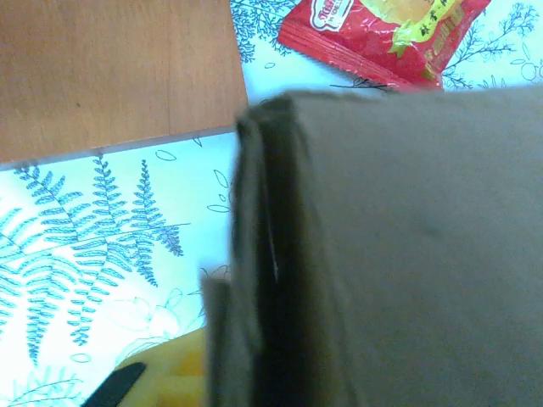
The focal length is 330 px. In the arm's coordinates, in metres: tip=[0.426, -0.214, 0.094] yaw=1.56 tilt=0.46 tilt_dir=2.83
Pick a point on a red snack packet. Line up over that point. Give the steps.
Red snack packet: pixel (399, 44)
Going straight down, the gripper lands at: (258, 270)
Error right in the image ≈ 0.064 m
Error up in the image ≈ 0.104 m
Image right, in the arm's axes = (cos(yaw), sin(yaw)) = (cos(1.56), sin(1.56)) = (0.011, 1.000)
Image up, in the arm's axes = (-sin(yaw), cos(yaw)) = (-1.000, 0.011)
Move = error right * image right + error up * image up = 0.064 * (0.011, 1.000) + 0.104 * (-1.000, 0.011) = (-0.103, 0.065) m
Target = tip + move = (0.426, -0.214) + (-0.103, 0.065) = (0.323, -0.149) m
Distance to move = sqrt((-0.103)^2 + 0.065^2) = 0.122 m
Lined up already (within 0.02 m)? 0.122 >= 0.02, so no
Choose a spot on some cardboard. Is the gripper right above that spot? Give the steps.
Cardboard: pixel (385, 286)
Going straight down, the gripper lands at: (258, 270)
Error right in the image ≈ 0.046 m
Error up in the image ≈ 0.001 m
Image right, in the arm's axes = (cos(yaw), sin(yaw)) = (cos(1.56), sin(1.56)) = (0.011, 1.000)
Image up, in the arm's axes = (-sin(yaw), cos(yaw)) = (-1.000, 0.011)
Move = error right * image right + error up * image up = 0.046 * (0.011, 1.000) + 0.001 * (-1.000, 0.011) = (0.000, 0.046) m
Target = tip + move = (0.426, -0.214) + (0.000, 0.046) = (0.426, -0.168) m
Distance to move = sqrt(0.000^2 + 0.046^2) = 0.046 m
Lined up (within 0.02 m)? 0.046 >= 0.02, so no
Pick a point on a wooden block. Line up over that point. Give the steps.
Wooden block: pixel (98, 74)
Going straight down, the gripper lands at: (258, 270)
Error right in the image ≈ -0.066 m
Error up in the image ≈ 0.089 m
Image right, in the arm's axes = (cos(yaw), sin(yaw)) = (cos(1.56), sin(1.56)) = (0.011, 1.000)
Image up, in the arm's axes = (-sin(yaw), cos(yaw)) = (-1.000, 0.011)
Move = error right * image right + error up * image up = -0.066 * (0.011, 1.000) + 0.089 * (-1.000, 0.011) = (-0.090, -0.065) m
Target = tip + move = (0.426, -0.214) + (-0.090, -0.065) = (0.336, -0.279) m
Distance to move = sqrt((-0.090)^2 + (-0.065)^2) = 0.111 m
Lined up already (within 0.02 m)? 0.111 >= 0.02, so no
